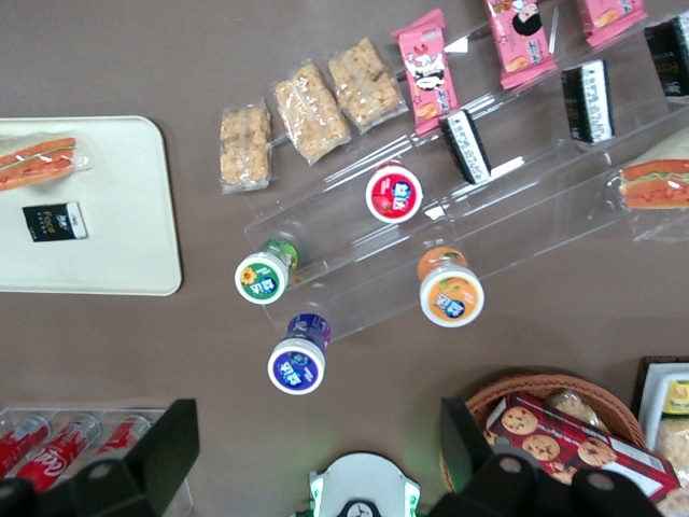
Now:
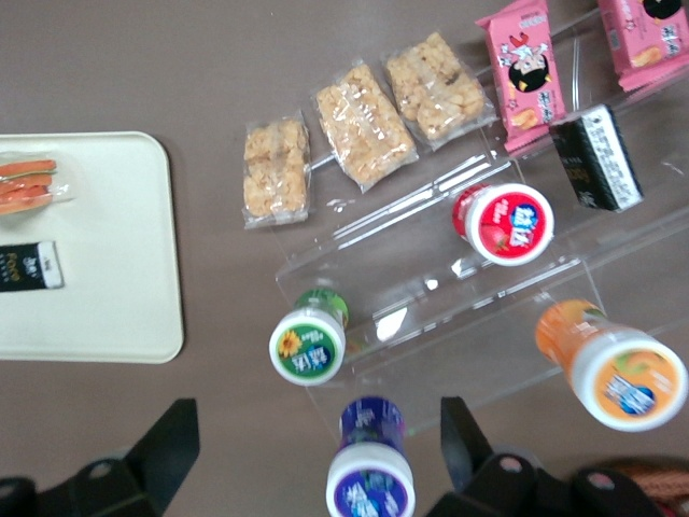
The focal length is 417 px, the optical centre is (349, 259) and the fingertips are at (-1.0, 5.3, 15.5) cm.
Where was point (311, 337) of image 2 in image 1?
[262, 271]
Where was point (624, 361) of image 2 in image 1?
[445, 284]
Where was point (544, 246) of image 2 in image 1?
[415, 209]
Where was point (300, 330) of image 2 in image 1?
[255, 266]
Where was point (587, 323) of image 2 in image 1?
[434, 261]
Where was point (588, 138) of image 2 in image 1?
[452, 133]
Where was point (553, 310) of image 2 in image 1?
[427, 253]
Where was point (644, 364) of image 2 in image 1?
[456, 286]
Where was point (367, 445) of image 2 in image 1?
[294, 339]
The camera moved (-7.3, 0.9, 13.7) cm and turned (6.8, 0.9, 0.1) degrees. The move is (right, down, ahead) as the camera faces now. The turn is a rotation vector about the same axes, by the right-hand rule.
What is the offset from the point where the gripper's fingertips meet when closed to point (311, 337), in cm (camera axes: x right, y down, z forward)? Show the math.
Same point in image 1: (262, 271)
Lens distortion: small
With the camera's turn undone = (262, 271) rotated by (-6.8, -0.9, -0.1) degrees = (254, 321)
Parallax in x = 254 − 311 = -57 px
Pixels from centre = 254 − 349 = -95 px
Depth = (focal length × move right − pixels from centre × move ahead) / parallax = (417 × (-7.3) − (-95) × 13.7) / (-57) = (-3044.1 − (-1301.5)) / (-57) = -1742.6 / (-57) = 30.6 cm
Right of the camera = (x − centre x) × depth / focal length = (311 − 349) × 30.6 / 417 = -2.8 cm
Down from the camera = (y − centre y) × depth / focal length = (337 − 259) × 30.6 / 417 = 5.7 cm
From the fingertips = (right, down, depth) − fingertips = (-2.8, 5.7, 30.6) − (-1.0, 5.3, 15.5) = (-1.8, 0.4, 15.1) cm
Between the fingers? no
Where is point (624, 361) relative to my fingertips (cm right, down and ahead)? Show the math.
Same point in image 1: (445, 284)
Lens distortion: small
With the camera's turn undone = (445, 284) rotated by (-6.8, -0.9, -0.1) degrees = (440, 334)
Parallax in x = 440 − 624 = -184 px
Pixels from centre = 440 − 349 = 91 px
Depth = (focal length × move right − pixels from centre × move ahead) / parallax = (417 × (-7.3) − 91 × 13.7) / (-184) = (-3044.1 − 1246.7) / (-184) = -4290.8 / (-184) = 23.3 cm
Right of the camera ≈ 15.6 cm
Down from the camera ≈ 5.8 cm
From the fingertips = (right, down, depth) − fingertips = (15.6, 5.8, 23.3) − (-1.0, 5.3, 15.5) = (16.6, 0.5, 7.8) cm
Between the fingers? no
